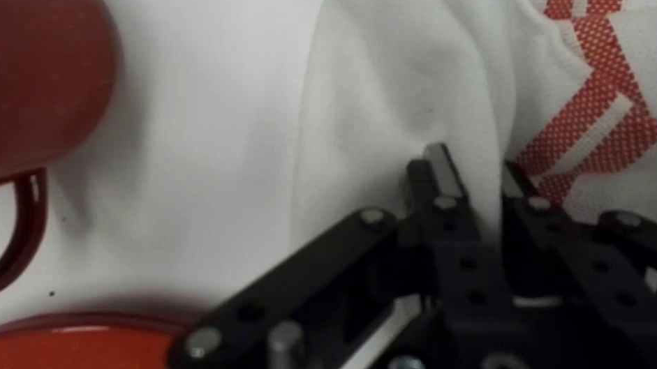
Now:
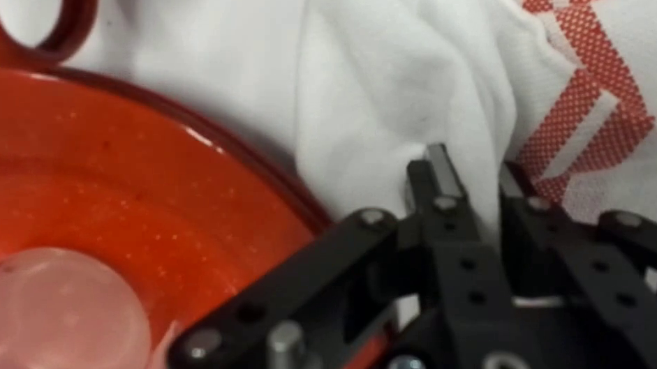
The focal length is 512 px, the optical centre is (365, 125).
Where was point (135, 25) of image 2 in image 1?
[87, 217]
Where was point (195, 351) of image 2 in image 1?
on the gripper
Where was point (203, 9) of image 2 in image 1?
[144, 198]
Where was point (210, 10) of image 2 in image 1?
[150, 198]
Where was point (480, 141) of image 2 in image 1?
moved
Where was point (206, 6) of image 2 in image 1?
[146, 195]
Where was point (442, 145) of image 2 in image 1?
moved
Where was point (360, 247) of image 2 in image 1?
on the gripper
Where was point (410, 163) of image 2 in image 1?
moved
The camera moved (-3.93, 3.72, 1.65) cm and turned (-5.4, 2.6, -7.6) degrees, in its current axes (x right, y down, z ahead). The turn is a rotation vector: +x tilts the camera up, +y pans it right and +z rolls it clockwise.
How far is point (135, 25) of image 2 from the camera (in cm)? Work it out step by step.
Match in image 1: (87, 217)
Lens distortion: small
Without the rotation = (87, 217) rotated by (5.4, -2.6, 7.6) degrees = (52, 130)
Parallax in y = 130 − 25 = 105 px
Pixels from centre = 130 − 125 = 5 px
Depth = (focal length × move down − pixels from centre × move ahead) ÷ parallax = (512 × 3.72 − 5 × 1.65) ÷ 105 = (1904.64 − 8.25) ÷ 105 = 1896.39 ÷ 105 = 18.1 cm
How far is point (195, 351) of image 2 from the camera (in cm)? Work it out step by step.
Match in image 1: it moves with the camera, so can't triangulate
Depth ≈ 8.0 cm
